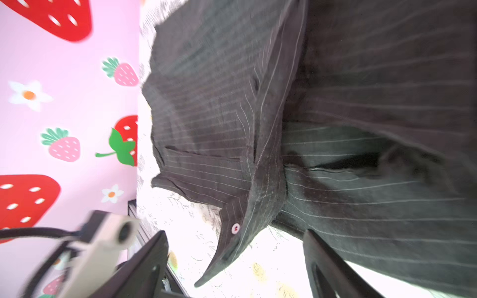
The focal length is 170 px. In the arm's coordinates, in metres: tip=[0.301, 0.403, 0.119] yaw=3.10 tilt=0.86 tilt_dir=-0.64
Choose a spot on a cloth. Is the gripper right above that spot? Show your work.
Cloth: at (313, 114)
Going straight down, the gripper lands at: (296, 201)
Gap right in the image ≈ 0.012 m
Gap up in the image ≈ 0.076 m
Image right, in the arm's axes = (cos(yaw), sin(yaw)) = (cos(3.10), sin(3.10)) = (-0.999, 0.042)
Image up, in the arm's axes = (-sin(yaw), cos(yaw)) = (-0.042, -0.999)
Move = gap right × image right + gap up × image up = 0.012 × (-0.999, 0.042) + 0.076 × (-0.042, -0.999) = (-0.015, -0.075) m
Target = tip + move = (0.301, 0.403) + (-0.015, -0.075) = (0.286, 0.328) m
Length of the move = √((-0.015)² + (-0.075)²) = 0.076 m
Lined up (within 0.02 m)? 0.076 ≥ 0.02, so no
